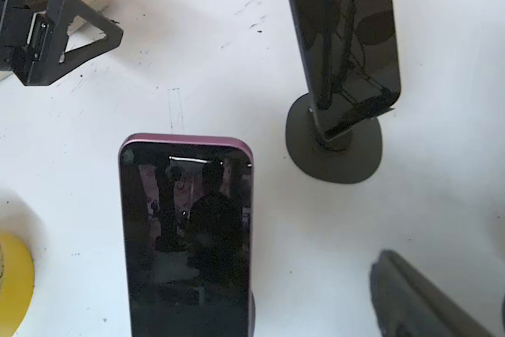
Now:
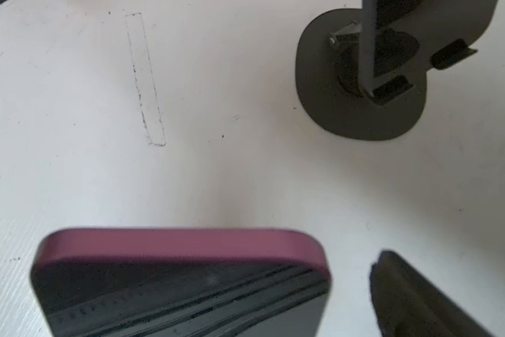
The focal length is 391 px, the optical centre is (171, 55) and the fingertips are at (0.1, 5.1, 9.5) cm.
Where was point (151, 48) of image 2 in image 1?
[184, 112]
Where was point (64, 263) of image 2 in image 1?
[137, 142]
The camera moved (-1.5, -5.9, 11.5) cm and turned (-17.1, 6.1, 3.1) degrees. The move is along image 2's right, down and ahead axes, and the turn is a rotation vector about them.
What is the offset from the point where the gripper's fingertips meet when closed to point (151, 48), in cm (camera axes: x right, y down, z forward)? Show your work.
In image 1: (184, 112)
Lens distortion: small, but non-square pixels can throw off triangulation
Estimated depth ≈ 26.9 cm
Right of the camera = (x - centre x) × depth / focal length = (151 - 171) × 26.9 / 391 = -1.4 cm
Down from the camera = (y - centre y) × depth / focal length = (48 - 55) × 26.9 / 391 = -0.5 cm
Offset = (right, down, depth) - fingertips = (-1.4, -0.5, 26.9) - (0.1, 5.1, 9.5) = (-1.5, -5.6, 17.4) cm
Is that point where the fingertips would close? no
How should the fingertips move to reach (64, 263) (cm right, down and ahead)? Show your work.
In image 1: (137, 142)
Lens distortion: small
Corrected for the turn = (137, 142) rotated by (17.1, -6.1, -3.1) degrees = (97, 27)
Shift in y = 27 - 263 = -236 px
Pixels from centre = 27 - 55 = -28 px
Depth = (focal length × move down - pixels from centre × move ahead) / shift = (391 × (-5.9) - (-28) × 11.5) / (-236) = (-2306.9 - (-322)) / (-236) = -1984.9 / (-236) = 8.4 cm
Right of the camera ≈ -2.3 cm
Down from the camera ≈ 4.2 cm
Offset = (right, down, depth) - fingertips = (-2.3, 4.2, 8.4) - (0.1, 5.1, 9.5) = (-2.4, -0.9, -1.1) cm
Is that point where the fingertips would close? maybe
